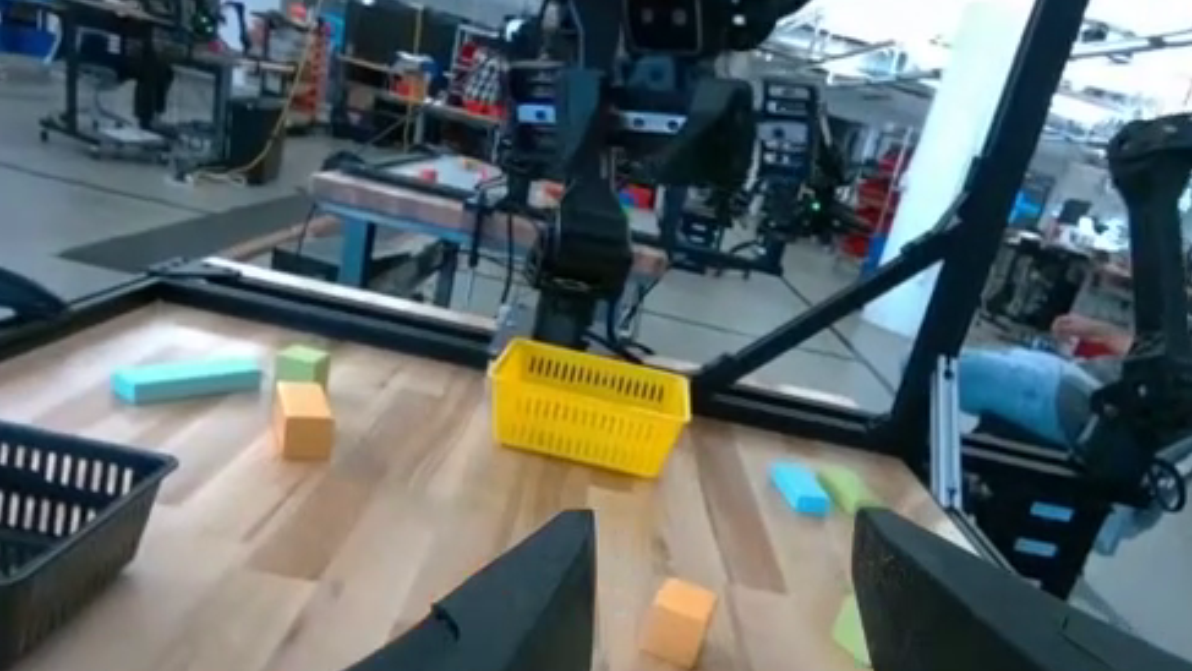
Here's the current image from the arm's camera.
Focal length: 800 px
From the image, the width of the orange block near (684, 608) is estimated at 31 mm.
Relative to the camera, the orange block near (684, 608) sits at a depth of 403 mm.
The depth of the light green block near (302, 363) is 588 mm.
